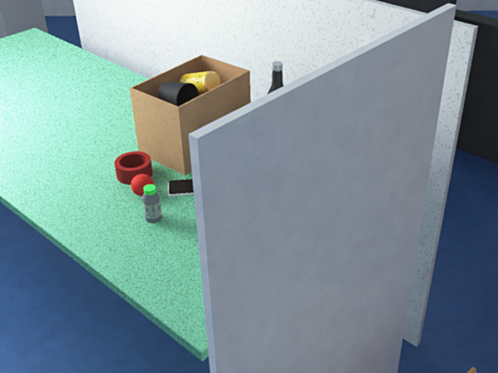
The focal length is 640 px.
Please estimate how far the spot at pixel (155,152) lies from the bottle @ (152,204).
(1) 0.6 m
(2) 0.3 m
2
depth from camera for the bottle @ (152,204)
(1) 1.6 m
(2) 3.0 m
1
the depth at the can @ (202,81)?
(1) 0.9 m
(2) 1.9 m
2
